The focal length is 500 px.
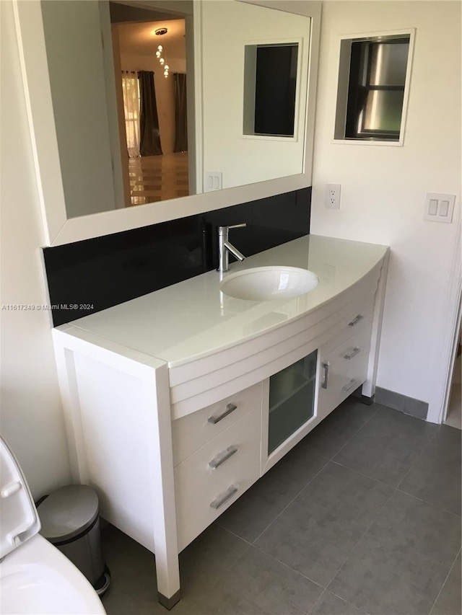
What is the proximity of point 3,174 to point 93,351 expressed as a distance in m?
0.52

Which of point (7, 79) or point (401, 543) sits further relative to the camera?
point (401, 543)

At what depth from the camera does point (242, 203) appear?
208 cm

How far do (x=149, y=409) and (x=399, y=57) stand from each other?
1793mm

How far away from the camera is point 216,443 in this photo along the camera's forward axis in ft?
5.10

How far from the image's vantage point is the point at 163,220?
67.7 inches

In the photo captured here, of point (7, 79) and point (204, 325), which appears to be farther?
point (204, 325)

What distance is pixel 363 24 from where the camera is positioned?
2092 millimetres

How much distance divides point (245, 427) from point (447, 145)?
4.62ft

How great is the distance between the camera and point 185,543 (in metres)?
1.54

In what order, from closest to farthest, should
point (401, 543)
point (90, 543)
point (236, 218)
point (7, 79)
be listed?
point (7, 79) → point (90, 543) → point (401, 543) → point (236, 218)

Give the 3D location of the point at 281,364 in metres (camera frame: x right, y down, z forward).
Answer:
(0.16, 0.18, 1.61)

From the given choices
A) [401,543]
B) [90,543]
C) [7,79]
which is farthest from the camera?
[401,543]

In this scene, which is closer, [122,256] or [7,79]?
[7,79]

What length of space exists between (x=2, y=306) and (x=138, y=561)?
976mm

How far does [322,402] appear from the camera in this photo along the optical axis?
6.79ft

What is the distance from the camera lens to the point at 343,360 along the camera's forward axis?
2.16 metres

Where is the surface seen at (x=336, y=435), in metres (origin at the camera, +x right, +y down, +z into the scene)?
(0.49, 0.60, 2.34)

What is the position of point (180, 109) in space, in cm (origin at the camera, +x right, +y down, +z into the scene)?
(-18, -69, 175)

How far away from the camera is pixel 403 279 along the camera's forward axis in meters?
2.32

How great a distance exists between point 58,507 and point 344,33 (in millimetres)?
2153

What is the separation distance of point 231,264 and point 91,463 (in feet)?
3.15

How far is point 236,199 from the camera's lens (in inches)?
79.7
